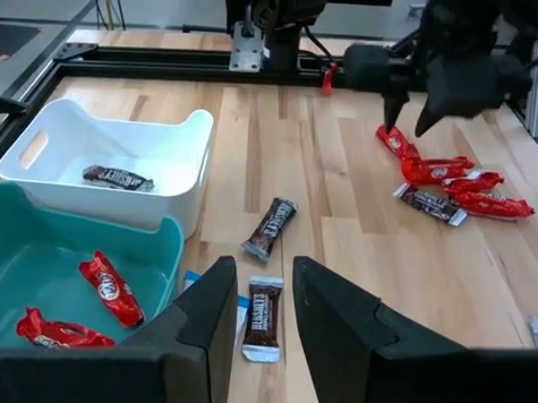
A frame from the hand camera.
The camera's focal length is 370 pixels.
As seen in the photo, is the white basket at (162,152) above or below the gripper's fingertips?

Above.

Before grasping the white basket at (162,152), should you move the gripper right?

No.

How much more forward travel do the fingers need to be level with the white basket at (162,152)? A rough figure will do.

14 in.

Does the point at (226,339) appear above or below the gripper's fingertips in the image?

Below.

